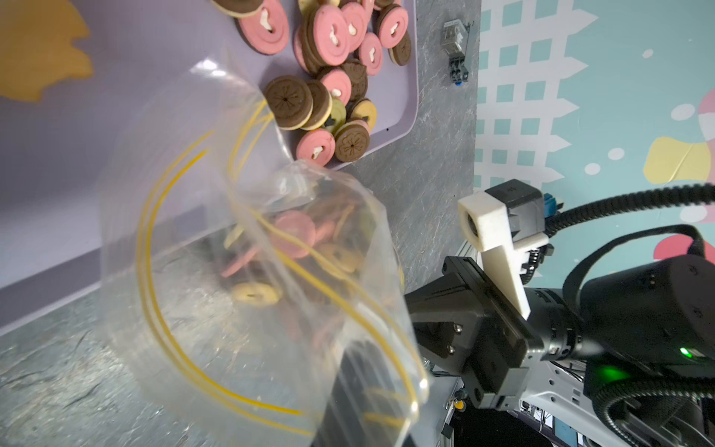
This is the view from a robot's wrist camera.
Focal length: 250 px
Question: How far into the scene is point [186, 19], counting from the camera?
Answer: 120 millimetres

Question: Estimate the distance from the camera to point [565, 406].
Answer: 333 millimetres

Question: Please determine how far apart point [490, 45] and point [186, 19] are.
Answer: 536 millimetres

Question: camera distance: point [177, 68] less than point [490, 45]? Answer yes or no.
Answer: Yes

Question: Depth order question: does point [419, 207] come after point [86, 341] going away from the camera? Answer yes or no.
Answer: Yes

Question: Estimate depth: point [199, 25].
Answer: 125 millimetres

Question: Distance of point [419, 207] relative to point [565, 406]?
Answer: 314 millimetres

Question: Estimate, in the real 3D scene, the distance from point [86, 341] to point [199, 25].
Answer: 150 millimetres

